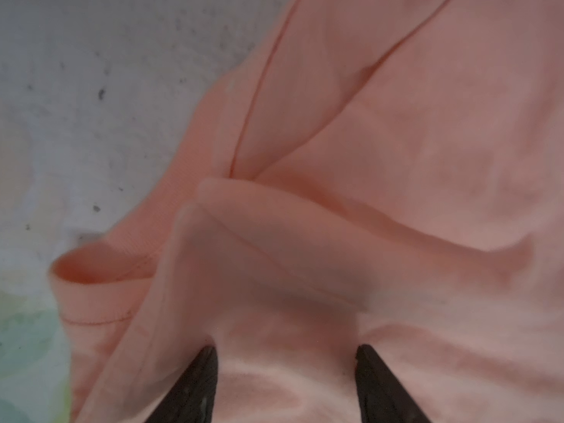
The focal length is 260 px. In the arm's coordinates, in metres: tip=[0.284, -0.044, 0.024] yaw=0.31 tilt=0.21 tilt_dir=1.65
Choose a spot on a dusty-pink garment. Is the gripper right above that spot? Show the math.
Dusty-pink garment: at (408, 194)
Where the gripper would land: (285, 362)
Error right in the image ≈ 0.042 m
Error up in the image ≈ 0.058 m
Image right, in the arm's axes = (cos(yaw), sin(yaw)) = (cos(0.31), sin(0.31)) = (0.952, 0.305)
Image up, in the arm's axes = (-sin(yaw), cos(yaw)) = (-0.305, 0.952)
Move = error right · image right + error up · image up = 0.042 · (0.952, 0.305) + 0.058 · (-0.305, 0.952) = (0.022, 0.068) m
New position = tip + move = (0.284, -0.044) + (0.022, 0.068) = (0.306, 0.024) m
Distance to move = √(0.022² + 0.068²) = 0.071 m
Lined up (within 0.02 m)? 0.071 ≥ 0.02, so no
